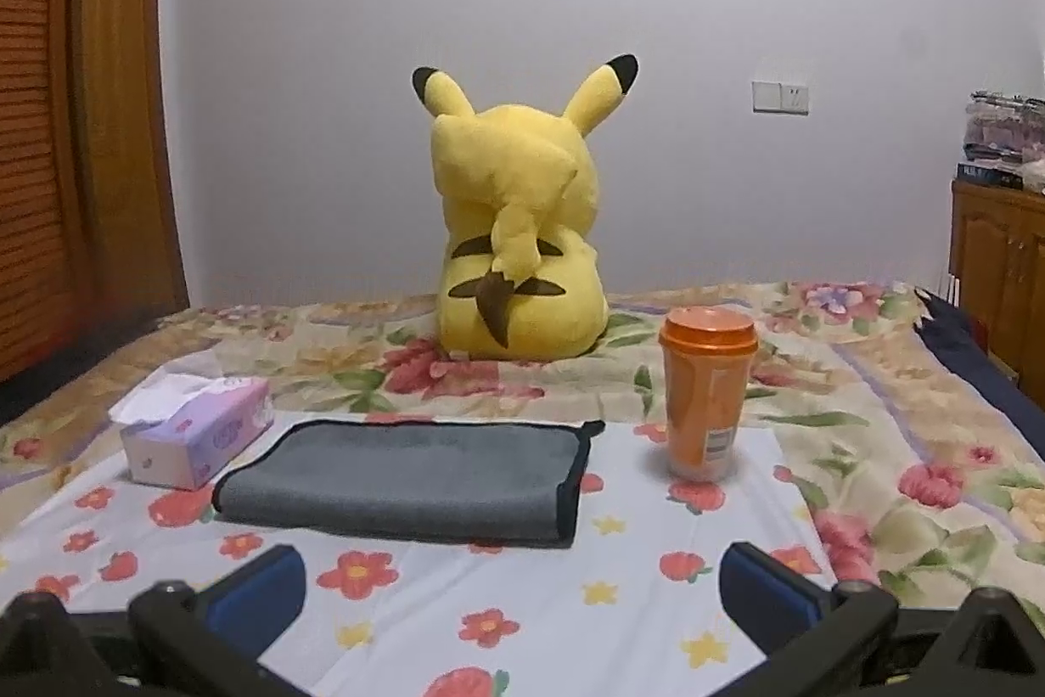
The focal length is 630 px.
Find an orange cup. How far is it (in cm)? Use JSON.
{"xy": [708, 345], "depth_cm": 47.2}
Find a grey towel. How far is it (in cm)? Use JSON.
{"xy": [425, 482], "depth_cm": 50.9}
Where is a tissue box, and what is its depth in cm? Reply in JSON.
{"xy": [180, 452], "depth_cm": 51.8}
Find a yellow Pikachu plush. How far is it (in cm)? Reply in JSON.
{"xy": [514, 176], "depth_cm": 75.9}
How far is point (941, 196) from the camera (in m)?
1.559
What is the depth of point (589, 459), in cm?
57.0
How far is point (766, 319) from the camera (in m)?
0.968
